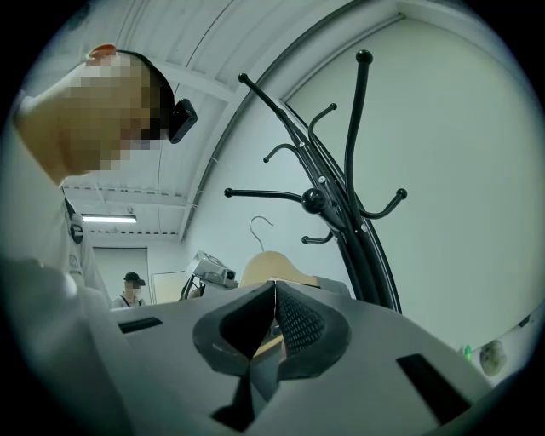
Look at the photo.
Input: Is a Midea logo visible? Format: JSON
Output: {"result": false}
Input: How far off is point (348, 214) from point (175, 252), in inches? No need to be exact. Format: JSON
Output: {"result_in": 162}
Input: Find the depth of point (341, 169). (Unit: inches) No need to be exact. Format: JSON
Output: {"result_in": 24}
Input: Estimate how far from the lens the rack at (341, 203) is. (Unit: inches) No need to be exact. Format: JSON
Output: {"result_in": 7}
